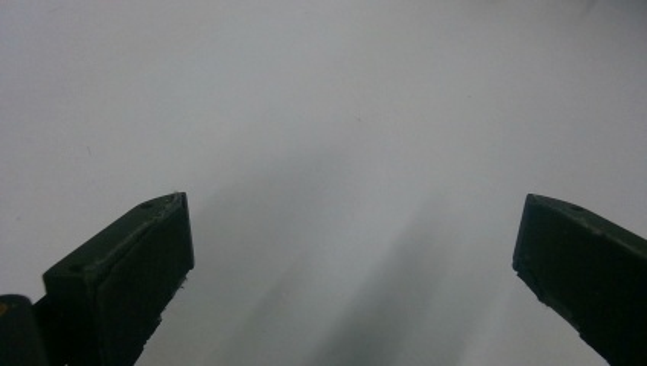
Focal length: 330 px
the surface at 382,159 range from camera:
17.3 cm
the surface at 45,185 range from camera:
15.2 cm
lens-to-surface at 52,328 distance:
5.4 cm
